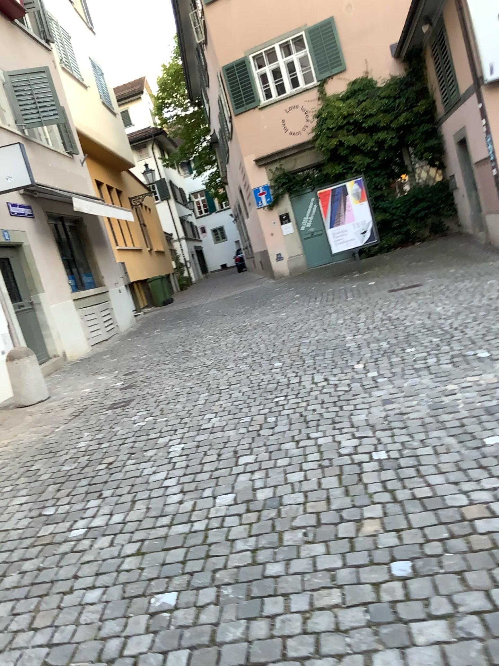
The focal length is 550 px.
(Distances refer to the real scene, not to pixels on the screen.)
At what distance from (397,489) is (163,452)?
178cm

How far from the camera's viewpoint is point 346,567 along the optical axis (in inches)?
86.0

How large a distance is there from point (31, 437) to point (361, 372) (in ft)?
9.64

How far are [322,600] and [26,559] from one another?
64.4 inches

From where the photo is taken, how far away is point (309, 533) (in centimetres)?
248

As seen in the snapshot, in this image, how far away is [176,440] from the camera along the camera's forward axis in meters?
4.08

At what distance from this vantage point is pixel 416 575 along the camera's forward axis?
6.70 feet

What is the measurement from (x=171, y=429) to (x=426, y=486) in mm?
2229

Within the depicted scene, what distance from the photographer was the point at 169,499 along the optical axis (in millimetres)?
3131

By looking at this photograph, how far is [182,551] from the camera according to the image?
2.57 m

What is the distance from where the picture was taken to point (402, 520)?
2.41 metres

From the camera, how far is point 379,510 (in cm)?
254

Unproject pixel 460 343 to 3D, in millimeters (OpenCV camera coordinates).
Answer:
(1831, 153, 4793)

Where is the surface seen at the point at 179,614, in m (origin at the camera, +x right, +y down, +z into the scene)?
(-0.27, 1.11, 2.14)

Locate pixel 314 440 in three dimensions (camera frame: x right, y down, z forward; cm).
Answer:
(42, 72, 351)

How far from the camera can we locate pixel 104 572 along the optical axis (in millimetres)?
2547

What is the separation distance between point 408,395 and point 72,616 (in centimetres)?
257
